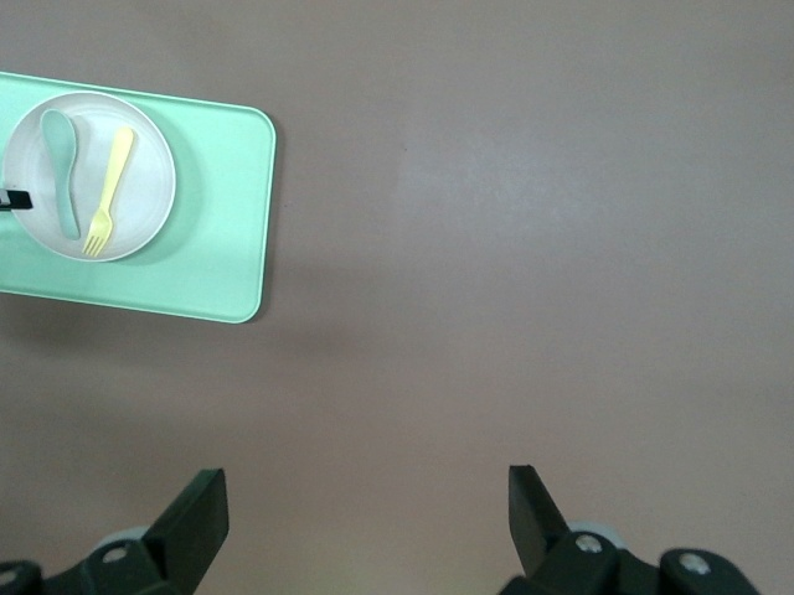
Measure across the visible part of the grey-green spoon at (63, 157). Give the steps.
Real size ≈ 15.1 cm
Opposite edges: (54, 109), (79, 238)
Apparent size = √((79 − 54)² + (238 − 109)²) = 131 px
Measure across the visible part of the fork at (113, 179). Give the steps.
Real size ≈ 16.6 cm
Opposite edges: (92, 257), (128, 128)
Apparent size = √((128 − 92)² + (257 − 128)²) = 134 px
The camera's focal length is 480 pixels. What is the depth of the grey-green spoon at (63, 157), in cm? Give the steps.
Distance = focal length × real size ÷ apparent size = 480 × 15.1 ÷ 131 = 55.3 cm
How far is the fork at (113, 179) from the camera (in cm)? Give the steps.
Distance = focal length × real size ÷ apparent size = 480 × 16.6 ÷ 134 = 59.5 cm
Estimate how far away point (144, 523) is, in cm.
67.2
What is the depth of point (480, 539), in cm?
66.9
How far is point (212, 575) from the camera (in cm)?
68.4
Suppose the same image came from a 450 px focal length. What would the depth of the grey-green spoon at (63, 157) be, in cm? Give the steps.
Distance = focal length × real size ÷ apparent size = 450 × 15.1 ÷ 131 = 51.9 cm
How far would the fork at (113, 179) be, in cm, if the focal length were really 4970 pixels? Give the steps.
Distance = focal length × real size ÷ apparent size = 4970 × 16.6 ÷ 134 = 615.7 cm
